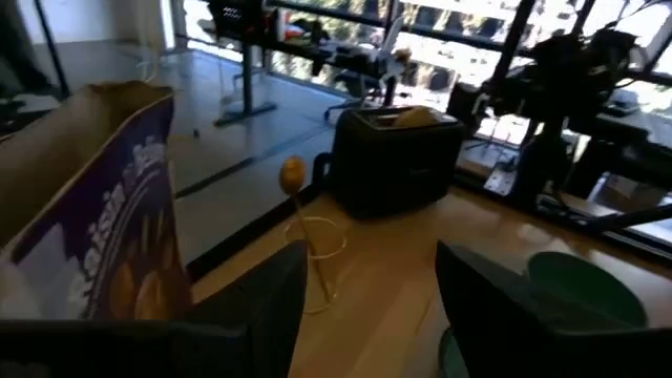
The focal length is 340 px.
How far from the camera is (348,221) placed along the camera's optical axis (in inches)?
25.55

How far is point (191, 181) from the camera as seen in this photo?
84.14 inches

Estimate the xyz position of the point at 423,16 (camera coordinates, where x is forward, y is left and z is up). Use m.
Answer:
(3.094, -0.775, 1.620)

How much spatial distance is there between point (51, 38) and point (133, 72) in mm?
903

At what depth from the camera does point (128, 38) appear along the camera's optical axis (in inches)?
161.75

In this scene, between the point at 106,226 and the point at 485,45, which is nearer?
the point at 106,226

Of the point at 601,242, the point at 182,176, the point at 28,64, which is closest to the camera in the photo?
the point at 601,242

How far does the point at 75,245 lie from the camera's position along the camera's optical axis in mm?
138

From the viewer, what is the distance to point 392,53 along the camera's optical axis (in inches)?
94.19

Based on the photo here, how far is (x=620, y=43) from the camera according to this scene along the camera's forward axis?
20.93 inches

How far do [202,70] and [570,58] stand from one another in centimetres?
415.6

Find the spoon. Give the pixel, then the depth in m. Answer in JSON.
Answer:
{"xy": [293, 175], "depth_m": 0.447}

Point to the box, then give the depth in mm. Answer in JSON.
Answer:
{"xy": [95, 210], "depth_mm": 152}

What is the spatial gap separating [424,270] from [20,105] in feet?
10.000

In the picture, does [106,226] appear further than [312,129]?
No

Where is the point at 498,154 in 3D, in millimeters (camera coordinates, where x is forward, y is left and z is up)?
(972, -457, 109)

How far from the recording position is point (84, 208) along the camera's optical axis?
0.142 metres

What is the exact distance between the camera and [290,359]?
8.6 cm

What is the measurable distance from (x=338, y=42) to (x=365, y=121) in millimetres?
2078
